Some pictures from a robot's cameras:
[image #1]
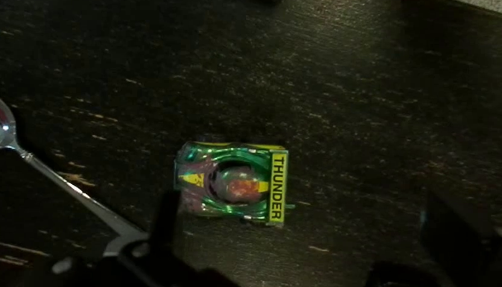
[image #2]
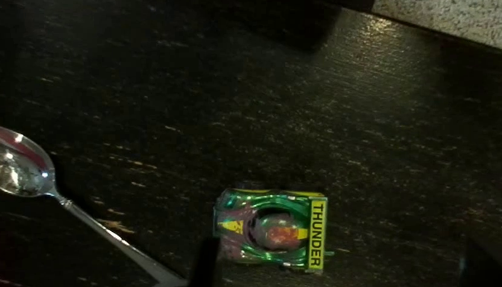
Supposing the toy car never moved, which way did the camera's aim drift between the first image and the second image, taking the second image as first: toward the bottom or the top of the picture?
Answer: the bottom
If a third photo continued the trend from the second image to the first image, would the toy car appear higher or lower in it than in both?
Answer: higher
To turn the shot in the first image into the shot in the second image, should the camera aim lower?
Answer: no
